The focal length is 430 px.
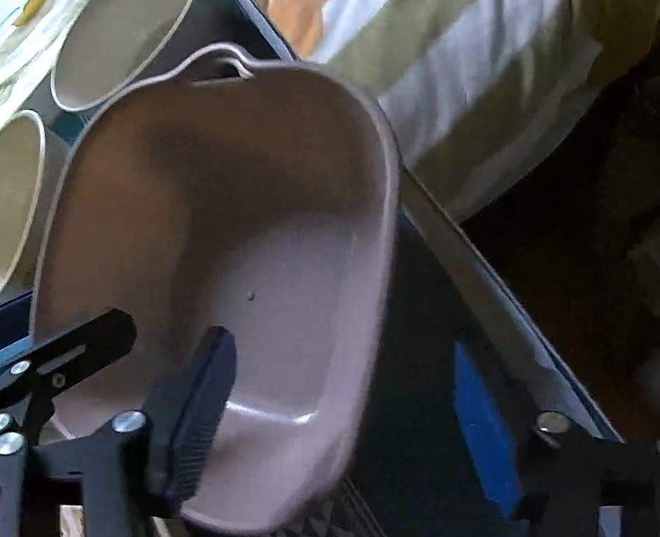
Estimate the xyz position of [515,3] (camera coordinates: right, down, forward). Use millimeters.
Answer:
(189, -263, 348)

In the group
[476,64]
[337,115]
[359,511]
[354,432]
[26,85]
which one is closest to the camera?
[354,432]

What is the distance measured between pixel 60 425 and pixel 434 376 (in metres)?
0.155

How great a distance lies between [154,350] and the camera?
0.633 feet

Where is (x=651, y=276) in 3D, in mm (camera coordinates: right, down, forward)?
(537, 27, 581)

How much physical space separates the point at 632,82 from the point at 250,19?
63.1 centimetres

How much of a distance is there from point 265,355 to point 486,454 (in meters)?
0.118

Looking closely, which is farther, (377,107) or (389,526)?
(389,526)

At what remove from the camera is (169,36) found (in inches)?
6.39

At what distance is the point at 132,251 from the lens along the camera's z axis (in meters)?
0.187

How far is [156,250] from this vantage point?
195mm

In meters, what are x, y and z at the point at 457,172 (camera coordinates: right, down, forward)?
(0.126, -0.093, 0.406)

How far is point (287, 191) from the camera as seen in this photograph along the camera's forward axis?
0.182 m

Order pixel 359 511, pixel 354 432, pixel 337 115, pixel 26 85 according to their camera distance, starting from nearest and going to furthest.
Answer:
pixel 354 432
pixel 337 115
pixel 359 511
pixel 26 85

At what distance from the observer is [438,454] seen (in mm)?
156

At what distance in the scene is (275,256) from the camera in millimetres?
189

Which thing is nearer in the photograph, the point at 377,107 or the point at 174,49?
the point at 377,107

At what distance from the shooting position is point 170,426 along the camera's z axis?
0.251ft

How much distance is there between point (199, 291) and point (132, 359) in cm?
4.6

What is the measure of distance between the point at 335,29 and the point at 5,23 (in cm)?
103.0

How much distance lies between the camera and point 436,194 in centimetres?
41.5

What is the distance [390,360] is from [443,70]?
0.302m

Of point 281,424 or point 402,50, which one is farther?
point 402,50
